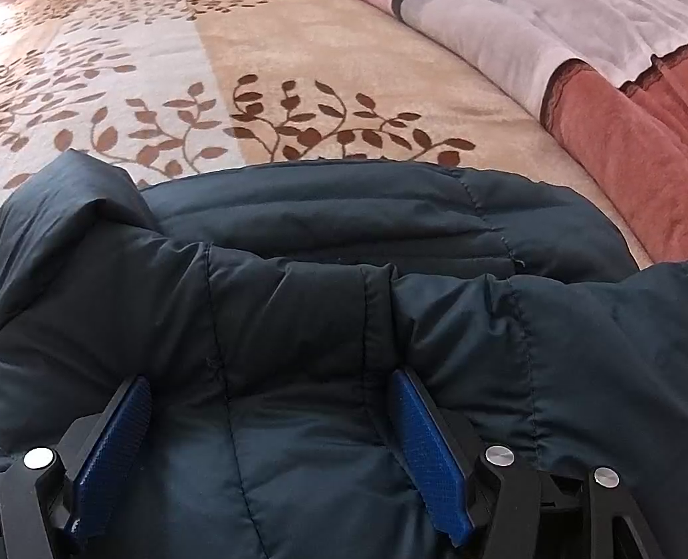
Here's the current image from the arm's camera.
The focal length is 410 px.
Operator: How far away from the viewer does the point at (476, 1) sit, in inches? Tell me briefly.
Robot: Maybe 18.3 inches.
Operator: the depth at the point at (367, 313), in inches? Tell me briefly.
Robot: It's about 5.1 inches away.
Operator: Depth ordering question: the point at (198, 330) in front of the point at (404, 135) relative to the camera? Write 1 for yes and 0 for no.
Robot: 1
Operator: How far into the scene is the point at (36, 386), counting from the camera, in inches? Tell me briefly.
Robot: 3.7 inches from the camera.
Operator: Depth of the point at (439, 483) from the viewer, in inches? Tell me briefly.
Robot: Somewhere near 3.3 inches.
